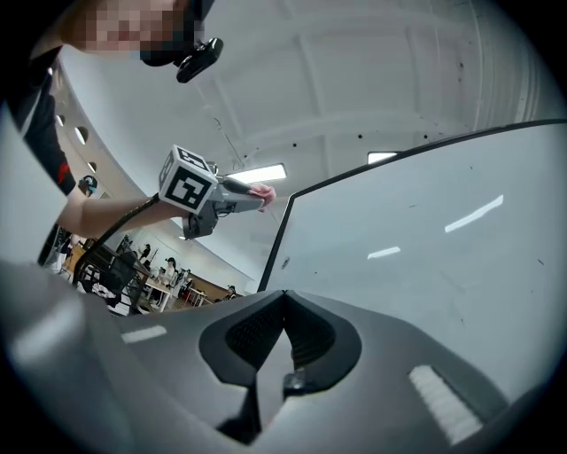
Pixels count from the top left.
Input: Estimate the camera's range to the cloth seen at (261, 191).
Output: Around 27.3 cm.
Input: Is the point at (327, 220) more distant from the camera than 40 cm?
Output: no
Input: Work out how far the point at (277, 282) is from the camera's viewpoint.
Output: 23.2 cm or so.
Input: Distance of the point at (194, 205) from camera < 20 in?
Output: yes
